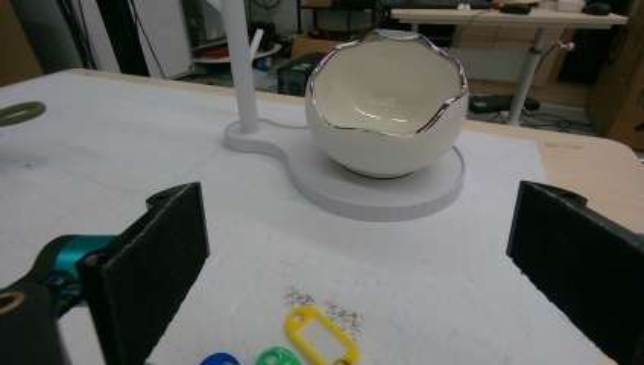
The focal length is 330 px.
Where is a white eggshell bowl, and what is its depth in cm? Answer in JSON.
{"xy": [388, 85], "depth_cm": 32.3}
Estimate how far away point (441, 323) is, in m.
0.189
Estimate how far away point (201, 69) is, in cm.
278.9
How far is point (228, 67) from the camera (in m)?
2.868
